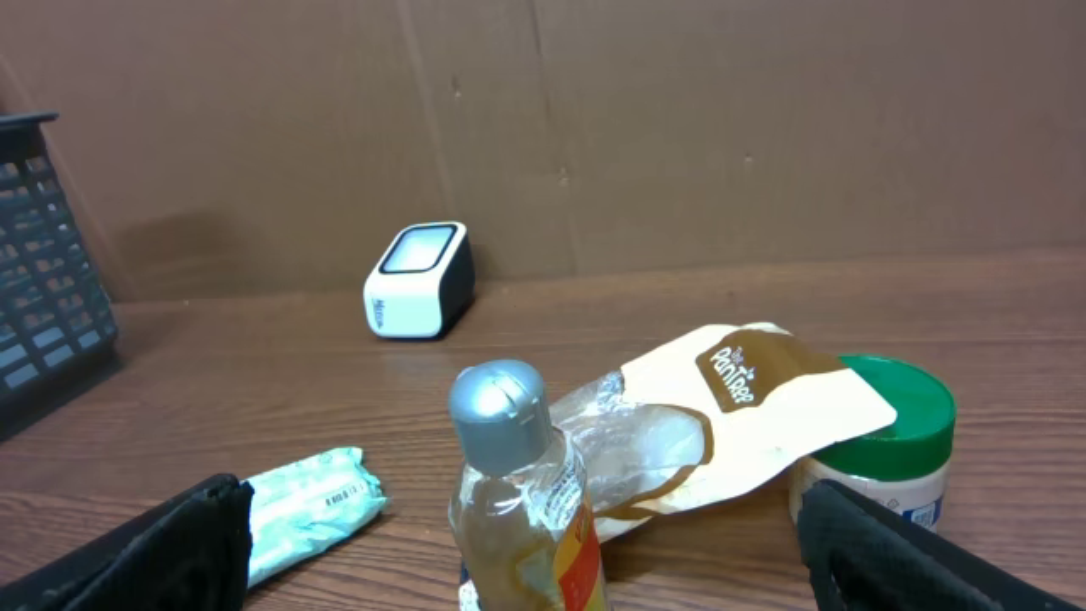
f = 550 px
If the green-lidded jar were shoved to the right across the picture, would it head toward the edge or the middle?
the edge

Would choosing the tan pouch be an error if the request was for whichever of the tan pouch and the white barcode scanner is further right in the image?
no

On a mirror-reversed display of this view, which side of the green-lidded jar would the teal packet at (x=318, y=498) show up on, right or left?
right

Nudge the tan pouch a little leftward in the picture: are the bottle at (x=518, y=508) and the tan pouch then further apart or closer together?
closer together

After a 90-degree clockwise rotation of the image, is the bottle at (x=518, y=508) positioned above or below the teal packet at (x=318, y=498)?
below

